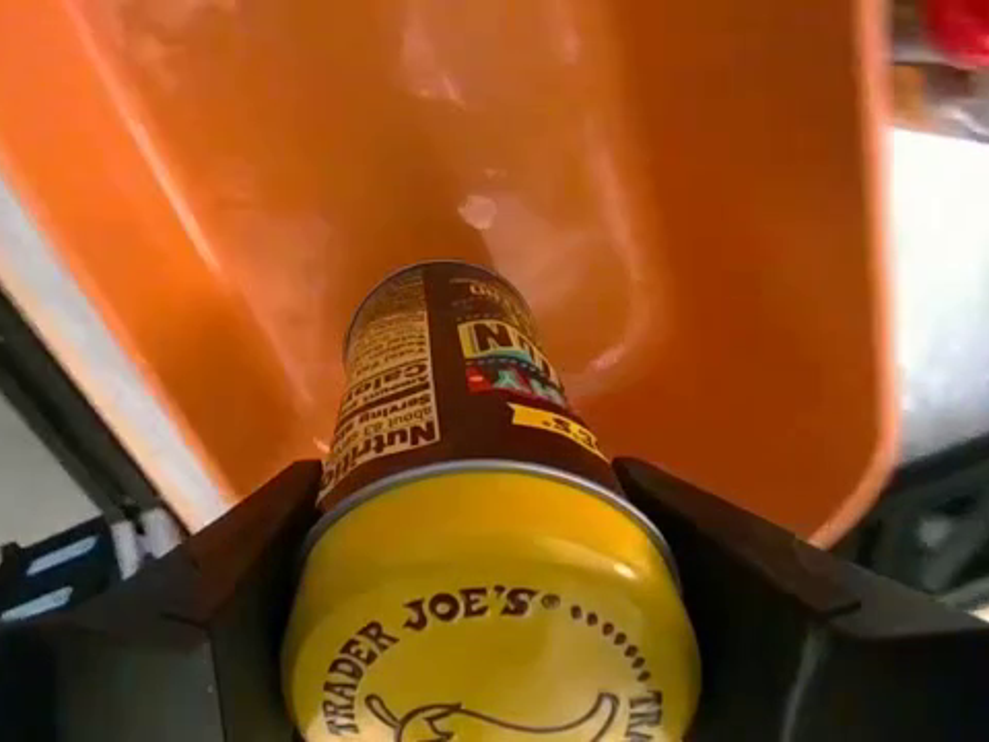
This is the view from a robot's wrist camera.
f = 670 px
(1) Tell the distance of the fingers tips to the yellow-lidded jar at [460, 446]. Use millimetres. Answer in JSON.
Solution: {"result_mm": 32}
